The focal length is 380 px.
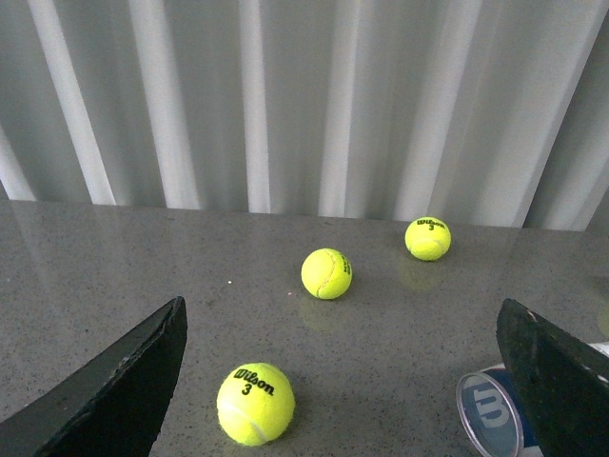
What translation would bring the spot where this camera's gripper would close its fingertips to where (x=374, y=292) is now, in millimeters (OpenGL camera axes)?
(89, -60, -426)

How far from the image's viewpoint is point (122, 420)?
0.232 feet

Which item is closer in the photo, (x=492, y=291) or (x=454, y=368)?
(x=454, y=368)

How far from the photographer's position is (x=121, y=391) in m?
0.070

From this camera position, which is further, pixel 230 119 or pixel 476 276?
pixel 230 119

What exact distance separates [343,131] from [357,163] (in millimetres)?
63

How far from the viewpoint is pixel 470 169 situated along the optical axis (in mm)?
676

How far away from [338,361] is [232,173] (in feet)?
1.346

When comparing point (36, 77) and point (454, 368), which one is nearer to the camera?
point (454, 368)

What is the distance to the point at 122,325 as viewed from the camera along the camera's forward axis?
450mm

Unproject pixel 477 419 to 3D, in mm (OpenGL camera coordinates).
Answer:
(158, -169, -343)

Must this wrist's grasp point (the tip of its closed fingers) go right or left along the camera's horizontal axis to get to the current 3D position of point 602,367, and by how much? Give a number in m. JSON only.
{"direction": "right", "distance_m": 0.050}

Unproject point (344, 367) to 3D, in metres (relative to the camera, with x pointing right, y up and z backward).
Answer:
(0.045, -0.146, -0.414)

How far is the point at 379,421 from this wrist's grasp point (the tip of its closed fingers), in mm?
311

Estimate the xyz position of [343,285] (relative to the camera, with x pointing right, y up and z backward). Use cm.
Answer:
(5.1, -6.5, -48.6)

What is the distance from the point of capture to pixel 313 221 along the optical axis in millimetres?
696

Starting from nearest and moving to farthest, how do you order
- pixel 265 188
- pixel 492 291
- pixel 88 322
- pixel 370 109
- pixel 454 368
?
pixel 454 368, pixel 88 322, pixel 492 291, pixel 370 109, pixel 265 188

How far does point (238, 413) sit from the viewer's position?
30.5 cm

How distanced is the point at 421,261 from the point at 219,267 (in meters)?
0.314

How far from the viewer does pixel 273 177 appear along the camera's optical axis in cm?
66.6

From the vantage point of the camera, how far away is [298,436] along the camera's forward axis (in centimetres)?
34.5

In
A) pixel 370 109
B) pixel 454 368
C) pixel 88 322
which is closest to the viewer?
pixel 454 368

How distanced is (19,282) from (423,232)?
0.573 meters

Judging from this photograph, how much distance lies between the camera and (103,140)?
2.063 feet

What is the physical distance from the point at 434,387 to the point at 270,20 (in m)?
0.513

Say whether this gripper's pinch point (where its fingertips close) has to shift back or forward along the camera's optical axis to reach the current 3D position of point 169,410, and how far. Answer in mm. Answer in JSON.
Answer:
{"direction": "forward", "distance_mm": 258}

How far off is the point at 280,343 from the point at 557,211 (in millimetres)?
589
